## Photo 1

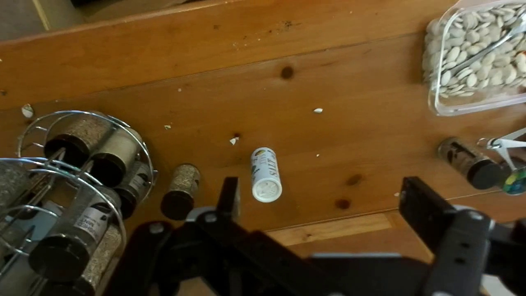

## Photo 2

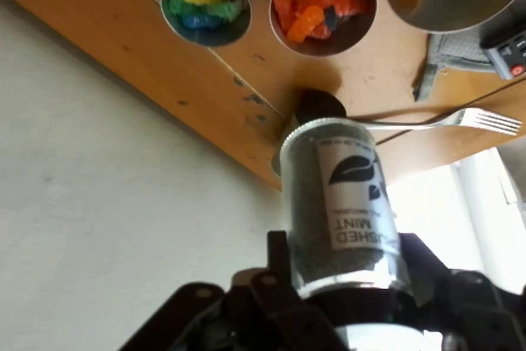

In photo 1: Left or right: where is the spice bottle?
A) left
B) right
A
